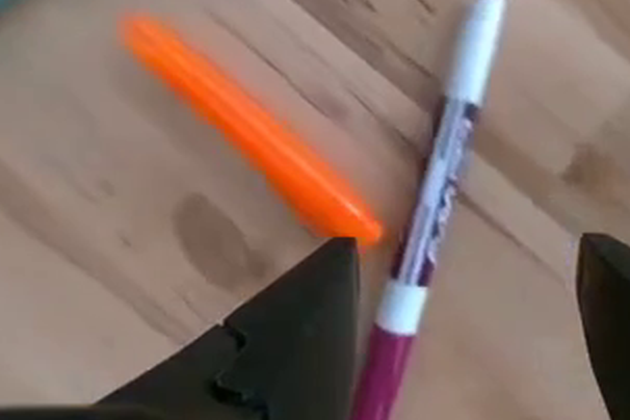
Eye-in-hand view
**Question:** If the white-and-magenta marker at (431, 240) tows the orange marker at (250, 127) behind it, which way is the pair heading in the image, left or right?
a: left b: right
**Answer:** b

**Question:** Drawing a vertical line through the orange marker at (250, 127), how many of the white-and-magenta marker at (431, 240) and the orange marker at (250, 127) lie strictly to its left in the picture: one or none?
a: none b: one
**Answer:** a

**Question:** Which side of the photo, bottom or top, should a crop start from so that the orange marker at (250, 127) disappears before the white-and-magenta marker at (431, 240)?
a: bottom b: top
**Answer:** b

